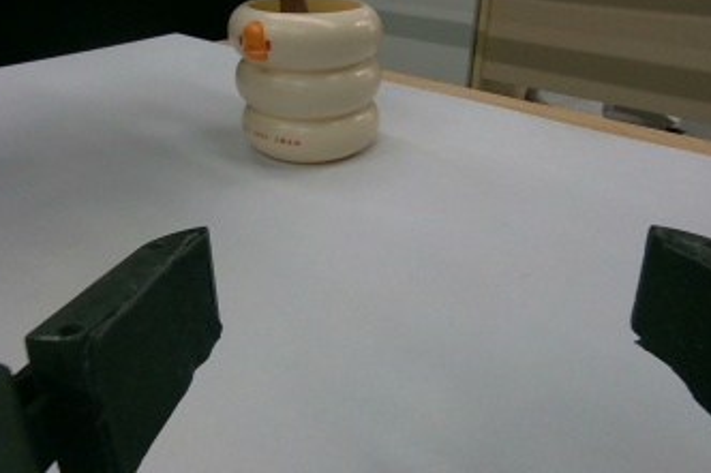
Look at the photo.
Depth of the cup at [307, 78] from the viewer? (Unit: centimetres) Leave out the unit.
29.7
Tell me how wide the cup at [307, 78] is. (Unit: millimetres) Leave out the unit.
97
